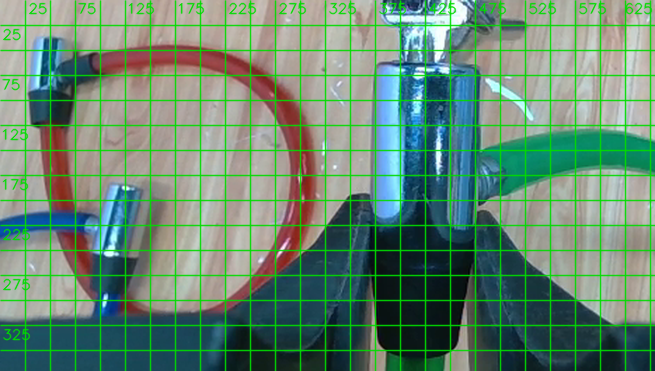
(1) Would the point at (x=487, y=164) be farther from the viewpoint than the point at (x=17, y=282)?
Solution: Nope
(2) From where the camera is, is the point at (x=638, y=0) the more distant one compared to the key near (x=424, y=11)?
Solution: Yep
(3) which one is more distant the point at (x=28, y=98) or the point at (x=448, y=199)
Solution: That would be the point at (x=28, y=98).
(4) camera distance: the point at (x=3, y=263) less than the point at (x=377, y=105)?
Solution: Nope
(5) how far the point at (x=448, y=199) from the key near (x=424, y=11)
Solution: About 1.5 in, straight-line.
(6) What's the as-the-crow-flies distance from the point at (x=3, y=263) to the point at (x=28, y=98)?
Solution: Approximately 4.4 in.
